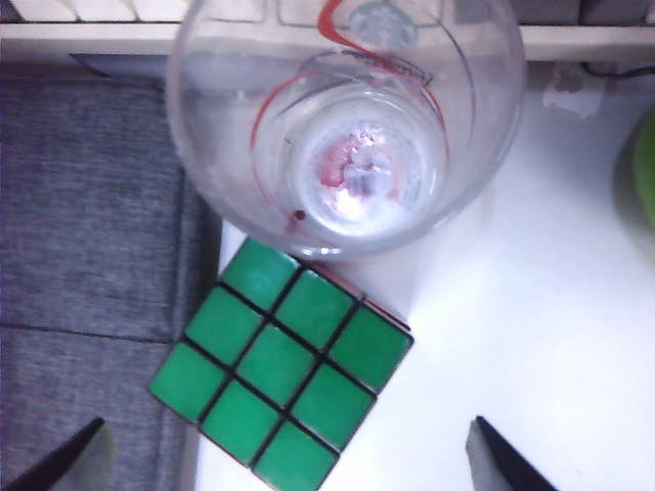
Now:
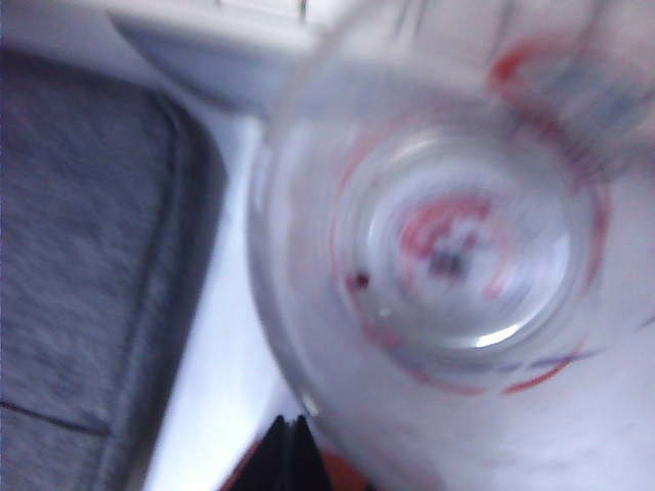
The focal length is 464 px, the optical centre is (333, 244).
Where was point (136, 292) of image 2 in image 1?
[173, 229]
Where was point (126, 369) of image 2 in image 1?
[176, 289]
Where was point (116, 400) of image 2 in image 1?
[173, 313]
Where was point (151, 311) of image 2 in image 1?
[187, 242]
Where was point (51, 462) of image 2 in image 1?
[132, 370]
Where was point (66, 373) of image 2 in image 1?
[132, 300]
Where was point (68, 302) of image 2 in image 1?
[124, 247]
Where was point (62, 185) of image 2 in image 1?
[104, 162]
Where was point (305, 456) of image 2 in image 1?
on the gripper
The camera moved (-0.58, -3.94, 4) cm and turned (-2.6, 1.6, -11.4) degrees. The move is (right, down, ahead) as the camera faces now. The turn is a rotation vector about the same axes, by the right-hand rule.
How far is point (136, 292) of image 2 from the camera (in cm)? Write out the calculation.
Same point in image 1: (173, 229)
Lens distortion: small
Without the rotation = (173, 229) rotated by (2.6, -1.6, 11.4) degrees = (166, 175)
Disparity in y = 175 - 292 = -117 px
Pixels from centre = 175 - 244 = -69 px
Depth = (focal length * move down - pixels from centre * move ahead) / disparity = (464 * (-3.94) - (-69) * 4) / (-117) = (-1828.16 - (-276)) / (-117) = -1552.16 / (-117) = 13.3 cm
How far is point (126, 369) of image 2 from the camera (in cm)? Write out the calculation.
Same point in image 1: (176, 289)
Lens distortion: small
Without the rotation = (176, 289) rotated by (2.6, -1.6, 11.4) degrees = (158, 235)
Disparity in y = 235 - 369 = -134 px
Pixels from centre = 235 - 244 = -9 px
Depth = (focal length * move down - pixels from centre * move ahead) / disparity = (464 * (-3.94) - (-9) * 4) / (-134) = (-1828.16 - (-36)) / (-134) = -1792.16 / (-134) = 13.4 cm
